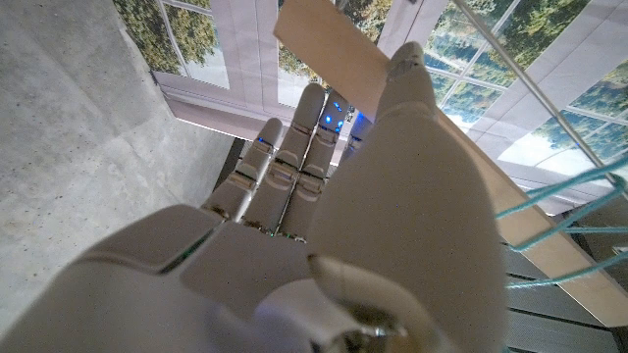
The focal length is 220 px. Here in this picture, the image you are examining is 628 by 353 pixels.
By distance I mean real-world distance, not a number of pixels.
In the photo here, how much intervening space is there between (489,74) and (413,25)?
0.213 m

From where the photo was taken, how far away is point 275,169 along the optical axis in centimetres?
11.7

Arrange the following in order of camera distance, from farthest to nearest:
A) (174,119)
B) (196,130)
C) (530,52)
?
(196,130) → (174,119) → (530,52)

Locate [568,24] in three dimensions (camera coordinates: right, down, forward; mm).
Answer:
(469, -278, 410)

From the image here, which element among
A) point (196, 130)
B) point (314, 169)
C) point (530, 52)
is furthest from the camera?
point (196, 130)

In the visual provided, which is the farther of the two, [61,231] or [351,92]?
[61,231]

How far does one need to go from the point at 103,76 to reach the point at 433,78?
871mm

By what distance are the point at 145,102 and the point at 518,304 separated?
2.166 metres

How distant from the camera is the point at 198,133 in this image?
1116mm

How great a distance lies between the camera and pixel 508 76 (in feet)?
1.645

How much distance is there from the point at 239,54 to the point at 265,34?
0.094 meters

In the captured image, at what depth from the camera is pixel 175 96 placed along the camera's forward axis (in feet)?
2.383

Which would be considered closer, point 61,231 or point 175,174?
point 61,231

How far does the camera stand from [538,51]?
1.481 ft

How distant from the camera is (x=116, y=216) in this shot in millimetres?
728

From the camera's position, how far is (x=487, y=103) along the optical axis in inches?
21.98

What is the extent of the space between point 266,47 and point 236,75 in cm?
13.4

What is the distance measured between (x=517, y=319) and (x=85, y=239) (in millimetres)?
2116

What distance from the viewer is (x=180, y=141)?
3.215 feet

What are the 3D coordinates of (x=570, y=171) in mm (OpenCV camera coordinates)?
(789, -38, 682)

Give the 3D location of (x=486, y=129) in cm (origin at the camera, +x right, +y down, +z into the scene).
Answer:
(47.7, -14.3, 61.8)

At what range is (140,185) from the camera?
2.651ft

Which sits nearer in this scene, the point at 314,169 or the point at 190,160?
the point at 314,169
